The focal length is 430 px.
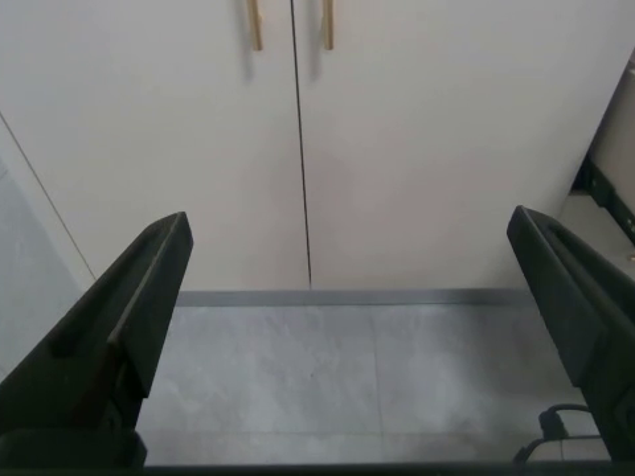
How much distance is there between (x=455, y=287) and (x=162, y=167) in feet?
1.928

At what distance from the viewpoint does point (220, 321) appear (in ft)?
3.095

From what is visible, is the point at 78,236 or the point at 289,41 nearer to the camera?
the point at 289,41

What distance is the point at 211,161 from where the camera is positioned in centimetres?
63.2

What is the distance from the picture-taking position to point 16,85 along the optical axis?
54.1 cm

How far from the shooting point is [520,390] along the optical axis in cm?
82.4

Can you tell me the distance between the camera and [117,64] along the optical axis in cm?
52.7

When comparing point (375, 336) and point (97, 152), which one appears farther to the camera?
point (375, 336)

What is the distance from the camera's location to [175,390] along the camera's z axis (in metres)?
0.836

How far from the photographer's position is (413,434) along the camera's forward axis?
775mm

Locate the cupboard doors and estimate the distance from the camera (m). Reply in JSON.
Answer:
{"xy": [294, 119], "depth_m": 0.589}

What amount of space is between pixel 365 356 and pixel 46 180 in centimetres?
64.7

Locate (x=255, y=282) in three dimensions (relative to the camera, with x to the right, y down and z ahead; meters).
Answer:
(-0.118, 0.085, 0.830)

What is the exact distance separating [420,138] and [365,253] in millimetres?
246

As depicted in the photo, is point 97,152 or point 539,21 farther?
point 97,152

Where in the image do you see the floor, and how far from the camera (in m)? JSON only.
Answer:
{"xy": [294, 370], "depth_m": 0.863}

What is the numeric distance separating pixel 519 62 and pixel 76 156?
61.4 centimetres

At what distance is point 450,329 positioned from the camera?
91.5 cm

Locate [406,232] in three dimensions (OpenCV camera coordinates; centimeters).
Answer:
(15.4, -1.0, 74.4)
